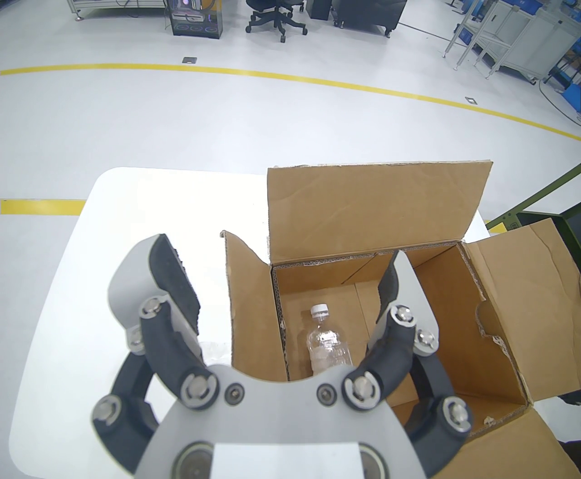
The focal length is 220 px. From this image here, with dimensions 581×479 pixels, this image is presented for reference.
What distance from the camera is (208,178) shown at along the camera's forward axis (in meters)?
0.522

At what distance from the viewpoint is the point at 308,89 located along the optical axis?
1.821m

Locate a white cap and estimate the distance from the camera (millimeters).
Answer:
(320,310), 373 millimeters

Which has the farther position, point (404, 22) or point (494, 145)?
point (404, 22)

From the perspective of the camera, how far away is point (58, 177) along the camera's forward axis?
1.140 metres

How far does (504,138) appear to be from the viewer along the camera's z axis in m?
2.018

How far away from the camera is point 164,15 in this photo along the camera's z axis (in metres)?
2.116

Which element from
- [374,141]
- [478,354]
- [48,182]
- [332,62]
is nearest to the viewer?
[478,354]

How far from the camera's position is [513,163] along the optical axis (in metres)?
1.837

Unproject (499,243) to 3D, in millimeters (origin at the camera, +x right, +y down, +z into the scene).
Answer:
(328, 3, 308)

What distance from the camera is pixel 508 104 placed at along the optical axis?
7.953ft

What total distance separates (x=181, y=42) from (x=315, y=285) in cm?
265.7

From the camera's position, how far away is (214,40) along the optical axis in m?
1.984

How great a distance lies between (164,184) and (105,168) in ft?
3.520

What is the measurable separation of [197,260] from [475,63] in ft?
14.865

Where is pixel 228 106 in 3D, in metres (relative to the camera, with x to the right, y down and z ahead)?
(-0.408, -1.004, 1.578)

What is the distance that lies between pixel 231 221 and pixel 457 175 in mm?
402

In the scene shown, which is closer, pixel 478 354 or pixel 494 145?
pixel 478 354
